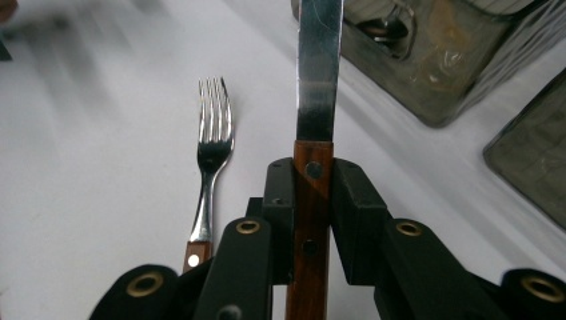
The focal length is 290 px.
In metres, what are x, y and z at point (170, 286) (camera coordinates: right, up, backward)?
(-0.022, -0.024, -0.056)

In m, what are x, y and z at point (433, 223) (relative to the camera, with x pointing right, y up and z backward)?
(0.077, -0.032, -0.147)

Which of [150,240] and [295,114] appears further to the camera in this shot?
[295,114]

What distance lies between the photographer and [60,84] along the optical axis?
0.784 ft

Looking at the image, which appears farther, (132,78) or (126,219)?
(132,78)

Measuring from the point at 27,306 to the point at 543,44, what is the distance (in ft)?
1.06

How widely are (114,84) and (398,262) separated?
245 millimetres

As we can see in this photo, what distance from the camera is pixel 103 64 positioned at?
9.53 inches

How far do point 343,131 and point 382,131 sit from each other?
23 millimetres

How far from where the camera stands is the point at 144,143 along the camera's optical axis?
0.652 feet

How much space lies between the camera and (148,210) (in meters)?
0.18

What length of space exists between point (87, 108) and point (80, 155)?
1.67 inches

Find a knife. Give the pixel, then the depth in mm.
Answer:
(318, 74), 88 mm

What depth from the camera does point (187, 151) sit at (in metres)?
0.19

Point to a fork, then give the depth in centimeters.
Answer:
(210,166), 17.8 centimeters

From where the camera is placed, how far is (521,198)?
146 millimetres

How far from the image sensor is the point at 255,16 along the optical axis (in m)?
0.24

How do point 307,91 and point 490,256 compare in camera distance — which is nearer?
point 307,91

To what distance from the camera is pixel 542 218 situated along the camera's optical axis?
141 millimetres
